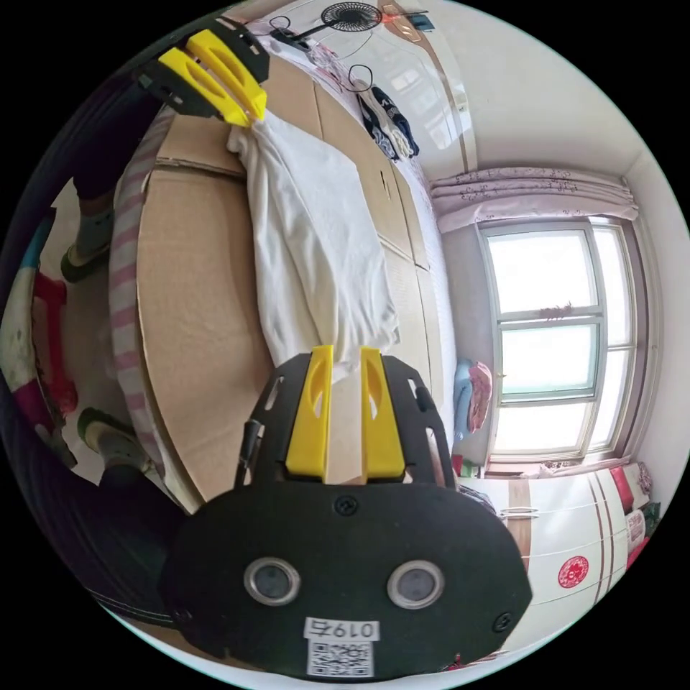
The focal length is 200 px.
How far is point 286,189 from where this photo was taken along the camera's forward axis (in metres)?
0.21

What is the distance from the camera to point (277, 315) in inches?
8.77

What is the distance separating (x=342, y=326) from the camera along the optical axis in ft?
0.94

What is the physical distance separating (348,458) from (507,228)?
3.22 meters

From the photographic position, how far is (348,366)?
0.31 meters

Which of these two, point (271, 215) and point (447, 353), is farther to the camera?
point (447, 353)

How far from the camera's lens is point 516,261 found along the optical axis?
1.96 meters

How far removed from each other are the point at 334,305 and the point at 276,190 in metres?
0.17

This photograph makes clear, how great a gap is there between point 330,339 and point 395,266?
463 millimetres

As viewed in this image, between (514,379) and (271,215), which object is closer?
(271,215)

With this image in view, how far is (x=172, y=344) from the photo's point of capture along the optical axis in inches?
5.47

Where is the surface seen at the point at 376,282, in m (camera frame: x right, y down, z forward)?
(0.066, -0.145, 0.418)

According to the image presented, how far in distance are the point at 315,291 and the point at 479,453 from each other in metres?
3.35

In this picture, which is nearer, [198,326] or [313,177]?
[198,326]

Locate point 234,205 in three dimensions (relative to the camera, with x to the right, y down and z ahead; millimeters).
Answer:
(-134, -174, 185)

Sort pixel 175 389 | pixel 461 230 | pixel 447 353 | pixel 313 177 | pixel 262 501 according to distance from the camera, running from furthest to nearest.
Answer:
pixel 461 230 → pixel 447 353 → pixel 313 177 → pixel 175 389 → pixel 262 501

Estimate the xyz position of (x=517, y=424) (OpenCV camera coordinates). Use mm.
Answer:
(2570, 1105, 2252)

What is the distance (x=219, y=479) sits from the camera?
15.7 centimetres

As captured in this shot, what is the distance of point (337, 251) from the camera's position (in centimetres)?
30.0

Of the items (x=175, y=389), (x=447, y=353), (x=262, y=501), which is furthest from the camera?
(x=447, y=353)

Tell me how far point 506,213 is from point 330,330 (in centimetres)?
274.5

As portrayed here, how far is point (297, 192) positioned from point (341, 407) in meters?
0.33

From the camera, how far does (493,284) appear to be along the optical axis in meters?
2.15
